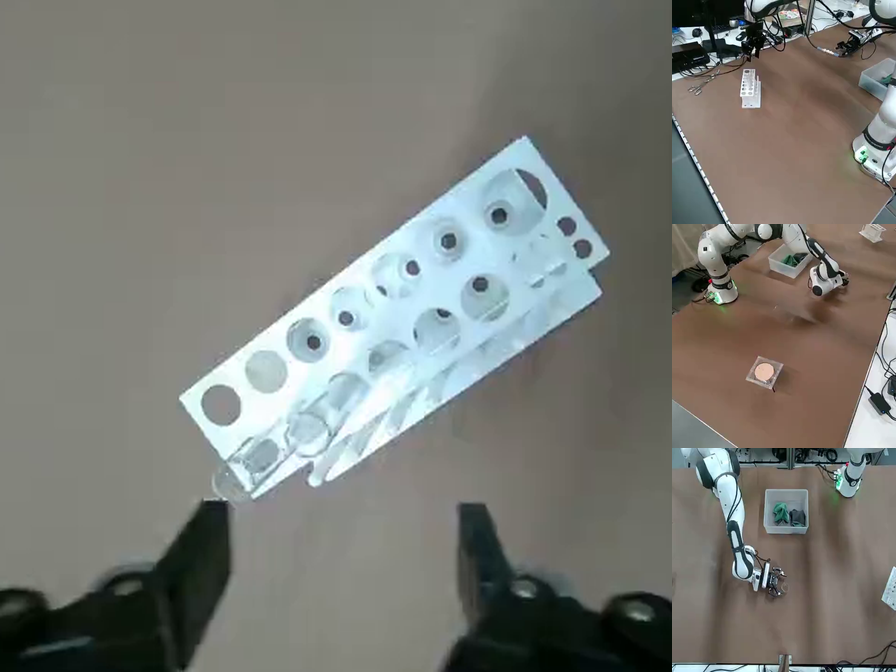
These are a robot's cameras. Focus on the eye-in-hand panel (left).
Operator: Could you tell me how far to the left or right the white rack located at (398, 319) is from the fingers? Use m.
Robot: 0.016 m to the right
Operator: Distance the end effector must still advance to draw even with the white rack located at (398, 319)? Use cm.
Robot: 14.5 cm
